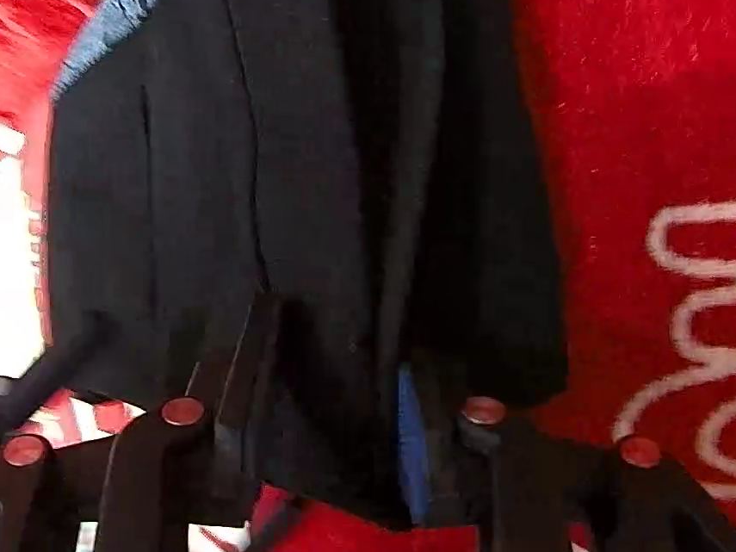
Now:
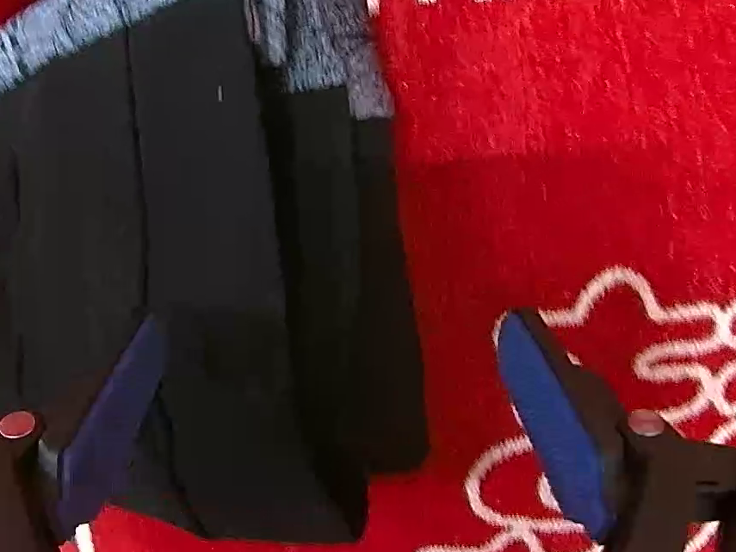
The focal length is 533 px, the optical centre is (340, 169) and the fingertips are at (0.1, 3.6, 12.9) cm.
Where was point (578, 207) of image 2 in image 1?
out of view
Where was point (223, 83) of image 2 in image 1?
out of view
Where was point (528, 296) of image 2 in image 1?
[692, 184]
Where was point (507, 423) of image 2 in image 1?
[671, 345]
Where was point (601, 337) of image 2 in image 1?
out of view
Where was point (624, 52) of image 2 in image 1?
out of view
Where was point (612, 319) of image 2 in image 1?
out of view
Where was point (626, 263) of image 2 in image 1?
out of view
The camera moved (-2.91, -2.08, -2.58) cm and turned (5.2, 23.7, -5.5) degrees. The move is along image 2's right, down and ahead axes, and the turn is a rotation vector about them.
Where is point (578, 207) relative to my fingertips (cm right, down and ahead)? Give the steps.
Same point in image 1: out of view, so can't triangulate
Estimated depth: about 17.7 cm
Right of the camera: about 8.5 cm
Down from the camera: about 1.4 cm
From the fingertips = (right, down, depth) - fingertips = (8.5, 1.4, 17.7) - (0.1, 3.6, 12.9) = (8.4, -2.2, 4.8) cm
Between the fingers? no
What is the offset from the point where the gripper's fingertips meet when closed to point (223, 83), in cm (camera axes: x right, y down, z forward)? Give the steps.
Same point in image 1: out of view, so can't triangulate
Estimated depth: about 15.0 cm
Right of the camera = (x - centre x) * depth / focal length = (223 - 340) * 15.0 / 533 = -3.3 cm
Down from the camera = (y - centre y) * depth / focal length = (83 - 169) * 15.0 / 533 = -2.4 cm
From the fingertips = (right, down, depth) - fingertips = (-3.3, -2.4, 15.0) - (0.1, 3.6, 12.9) = (-3.4, -6.0, 2.1) cm
Between the fingers? no
